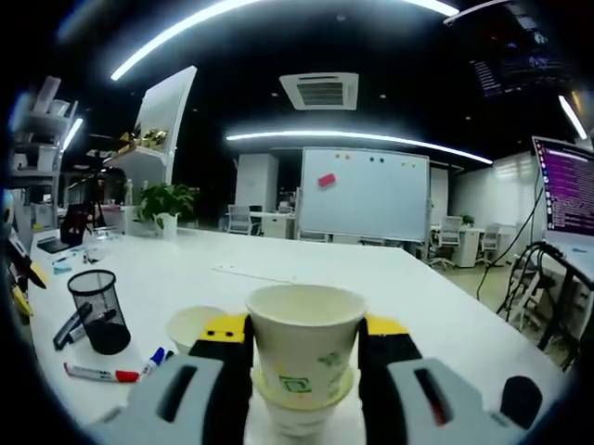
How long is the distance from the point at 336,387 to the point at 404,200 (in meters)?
1.268

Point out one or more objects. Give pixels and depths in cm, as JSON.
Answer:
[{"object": "loose cup", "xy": [193, 326], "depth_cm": 15.7}, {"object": "paper cup", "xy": [304, 357], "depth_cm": 7.9}]

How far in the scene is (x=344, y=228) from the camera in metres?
1.255

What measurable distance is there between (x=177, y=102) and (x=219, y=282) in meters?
1.439

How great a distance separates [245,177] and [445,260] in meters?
5.499

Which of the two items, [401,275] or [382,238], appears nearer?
[401,275]

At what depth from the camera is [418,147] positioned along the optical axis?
4.091m

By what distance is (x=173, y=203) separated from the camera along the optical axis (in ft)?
2.846

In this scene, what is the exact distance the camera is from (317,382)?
0.082 meters

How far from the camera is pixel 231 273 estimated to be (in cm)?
51.2

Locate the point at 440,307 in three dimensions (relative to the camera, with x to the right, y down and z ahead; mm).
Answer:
(302, 189, 332)

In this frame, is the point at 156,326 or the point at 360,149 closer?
the point at 156,326

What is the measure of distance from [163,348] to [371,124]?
13.332ft

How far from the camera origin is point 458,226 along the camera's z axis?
2.810 meters

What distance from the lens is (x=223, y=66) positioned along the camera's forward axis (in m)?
1.755

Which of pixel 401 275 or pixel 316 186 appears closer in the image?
pixel 401 275

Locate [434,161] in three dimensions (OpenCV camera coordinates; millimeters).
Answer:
(3506, -1668, 4283)

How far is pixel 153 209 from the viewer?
81.5 cm
